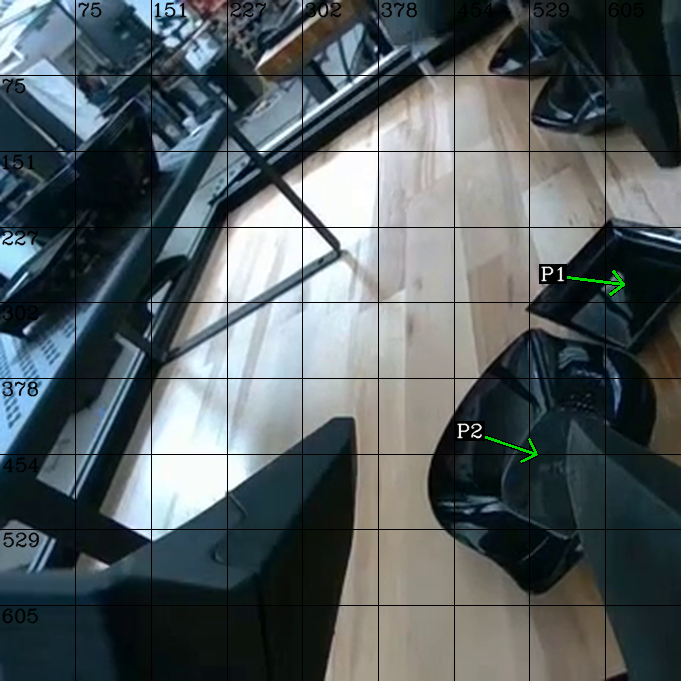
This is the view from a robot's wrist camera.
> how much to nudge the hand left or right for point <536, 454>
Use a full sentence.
The left/right displacement of point <536, 454> relative to the tool tip is 3.4 centimeters right.
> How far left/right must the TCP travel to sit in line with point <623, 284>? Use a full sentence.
Relative to the jaws, the side-to-side position of point <623, 284> is 8.2 centimeters right.
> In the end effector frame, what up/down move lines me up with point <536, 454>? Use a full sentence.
In the gripper's frame, point <536, 454> sits relative to its pointing line, up or down, at 6.2 centimeters down.
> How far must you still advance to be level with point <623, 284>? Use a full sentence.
The fingertips would draw even with point <623, 284> after a forward move of 17.2 centimeters.
